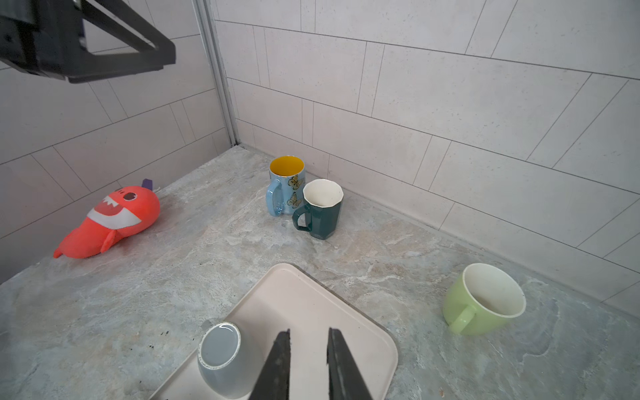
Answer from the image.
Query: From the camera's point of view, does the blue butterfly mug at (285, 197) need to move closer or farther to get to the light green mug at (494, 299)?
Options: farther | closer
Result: closer
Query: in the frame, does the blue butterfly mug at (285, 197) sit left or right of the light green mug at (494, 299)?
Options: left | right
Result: left
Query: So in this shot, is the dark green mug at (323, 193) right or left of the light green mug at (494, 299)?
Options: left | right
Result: left
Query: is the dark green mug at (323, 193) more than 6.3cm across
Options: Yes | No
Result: Yes
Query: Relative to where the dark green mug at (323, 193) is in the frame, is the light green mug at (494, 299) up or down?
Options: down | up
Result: down
